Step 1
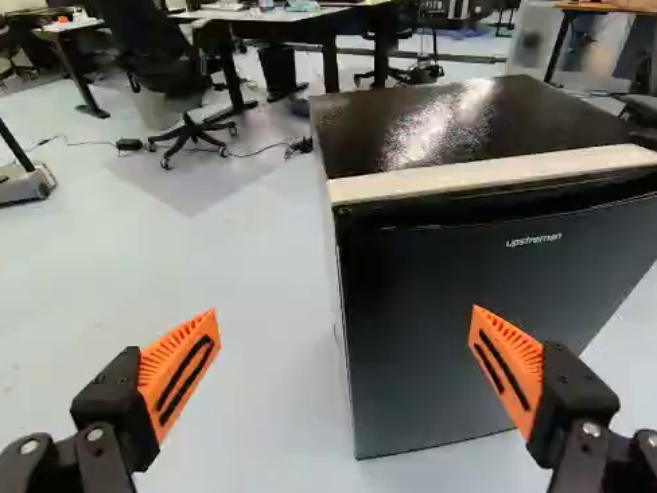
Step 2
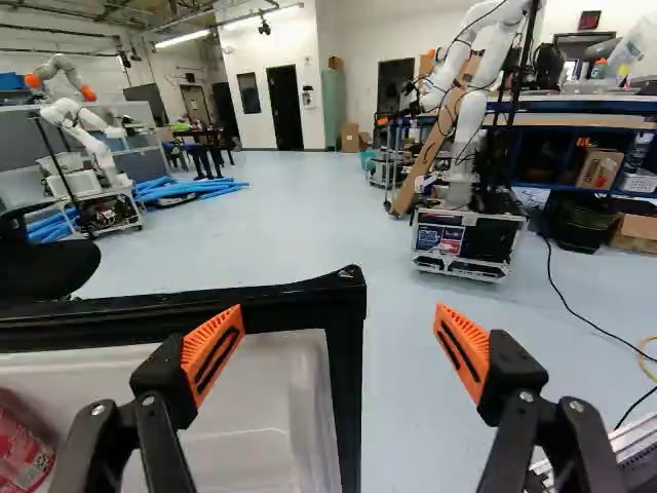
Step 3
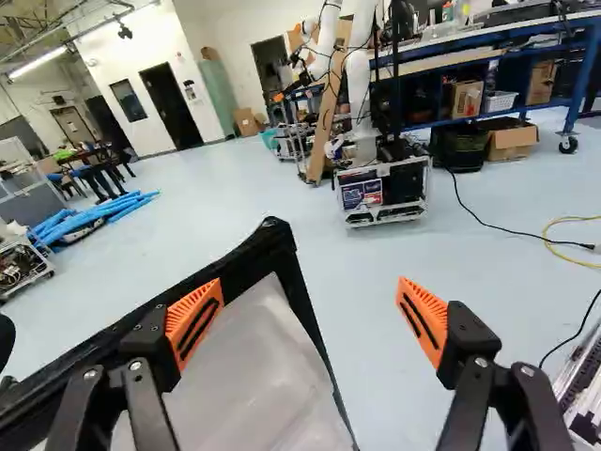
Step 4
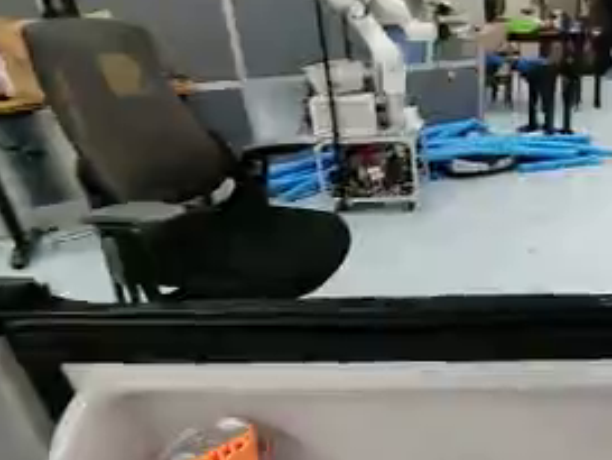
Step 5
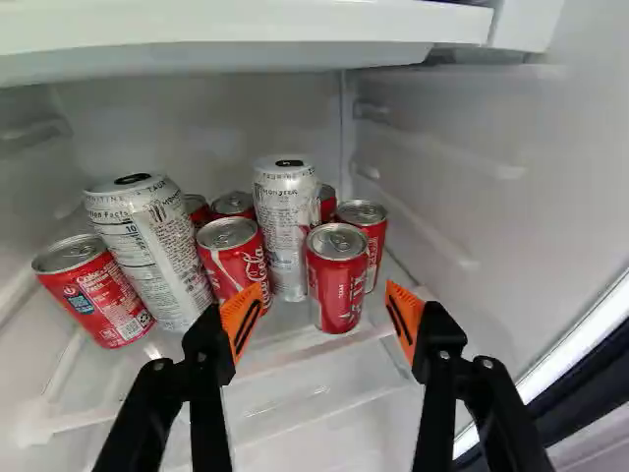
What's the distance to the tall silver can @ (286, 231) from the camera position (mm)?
225 millimeters.
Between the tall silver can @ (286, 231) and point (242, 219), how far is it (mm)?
I'd say 49 millimeters.
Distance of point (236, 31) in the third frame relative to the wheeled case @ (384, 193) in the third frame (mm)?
Best guess: 6778 millimeters.
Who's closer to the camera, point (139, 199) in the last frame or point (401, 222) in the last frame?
Point (139, 199) in the last frame is closer.
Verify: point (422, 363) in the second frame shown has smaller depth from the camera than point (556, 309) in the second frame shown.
yep
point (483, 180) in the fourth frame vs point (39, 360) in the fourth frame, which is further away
That would be point (483, 180) in the fourth frame.
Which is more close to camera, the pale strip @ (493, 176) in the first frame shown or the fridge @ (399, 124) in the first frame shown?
the pale strip
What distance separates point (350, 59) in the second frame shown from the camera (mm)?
Around 6173 millimeters.
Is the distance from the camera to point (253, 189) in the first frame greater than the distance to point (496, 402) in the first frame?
yep
